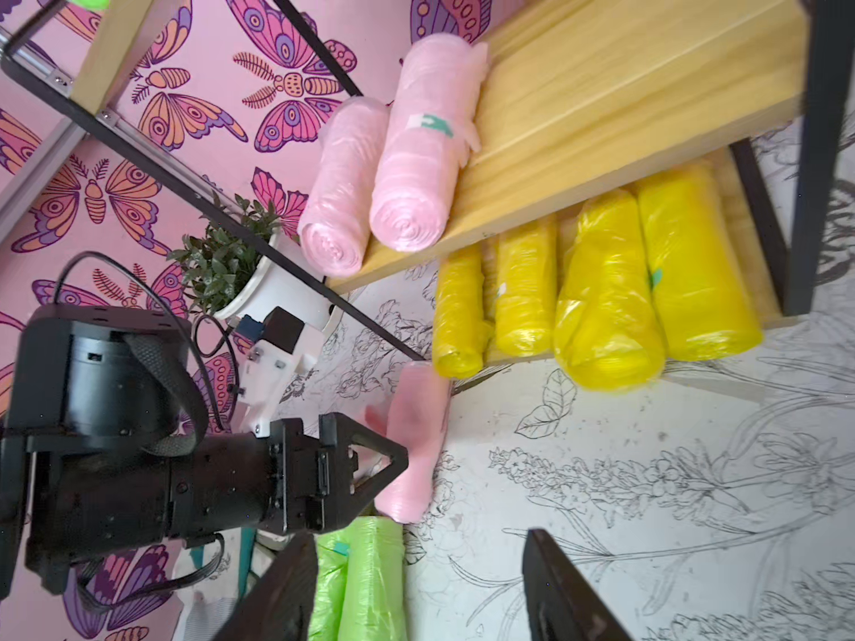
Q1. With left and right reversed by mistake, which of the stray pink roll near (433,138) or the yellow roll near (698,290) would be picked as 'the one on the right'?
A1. the stray pink roll

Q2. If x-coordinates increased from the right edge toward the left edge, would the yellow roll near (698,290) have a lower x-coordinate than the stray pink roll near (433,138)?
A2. yes

